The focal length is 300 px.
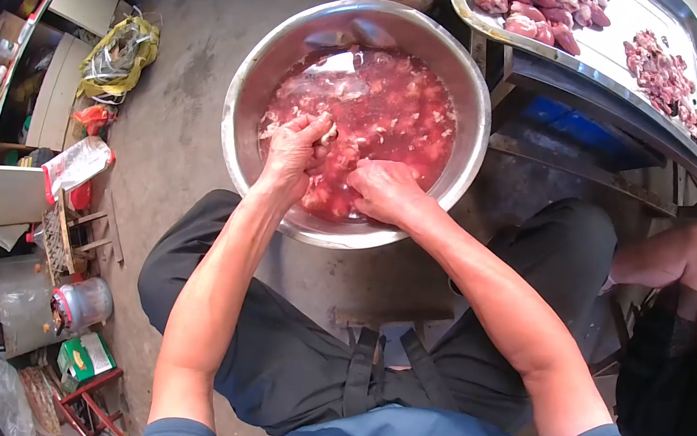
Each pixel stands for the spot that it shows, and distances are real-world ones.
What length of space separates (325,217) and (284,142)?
15.0cm

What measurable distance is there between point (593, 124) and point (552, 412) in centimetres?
66.2

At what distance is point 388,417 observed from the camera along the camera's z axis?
260 millimetres

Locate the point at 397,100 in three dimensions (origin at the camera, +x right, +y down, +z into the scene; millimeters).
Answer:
(74, -189, 440)

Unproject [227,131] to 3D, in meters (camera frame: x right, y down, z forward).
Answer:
(-0.183, -0.133, 0.405)

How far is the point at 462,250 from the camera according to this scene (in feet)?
0.951

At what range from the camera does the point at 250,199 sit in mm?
318

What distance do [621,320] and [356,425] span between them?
85.9cm

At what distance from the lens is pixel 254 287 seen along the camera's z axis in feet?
1.304

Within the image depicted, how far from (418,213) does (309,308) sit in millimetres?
503

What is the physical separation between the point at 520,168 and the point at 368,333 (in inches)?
22.31

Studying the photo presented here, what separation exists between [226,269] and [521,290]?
0.305 m

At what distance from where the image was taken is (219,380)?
1.093 ft

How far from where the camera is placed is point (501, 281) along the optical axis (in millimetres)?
263

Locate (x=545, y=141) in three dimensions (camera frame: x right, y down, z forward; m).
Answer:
(0.531, -0.229, 0.665)

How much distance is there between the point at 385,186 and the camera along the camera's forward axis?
1.174 feet

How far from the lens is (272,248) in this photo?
75.9 centimetres

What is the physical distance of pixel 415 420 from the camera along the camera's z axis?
9.72 inches
